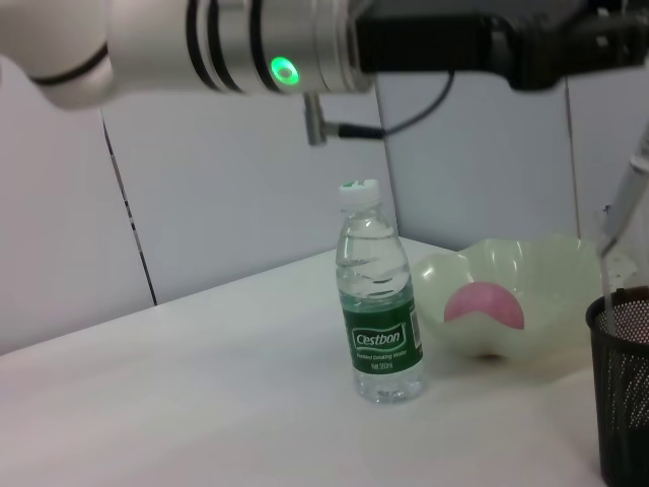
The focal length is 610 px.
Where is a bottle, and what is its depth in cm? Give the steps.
Location: (372, 273)
Edge pixels: (357, 182), (395, 401)
Span in pixels = sqrt((395 - 357)**2 + (401 - 182)**2) = 222 px
Physical span ~ 17.8 cm
Depth = focal length * physical span / span in pixels = 610 * 17.8 / 222 = 48.9 cm
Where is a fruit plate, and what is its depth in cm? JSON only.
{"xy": [551, 273], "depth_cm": 62.6}
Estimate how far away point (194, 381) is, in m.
0.605
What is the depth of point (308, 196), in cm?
94.7
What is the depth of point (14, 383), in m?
0.686
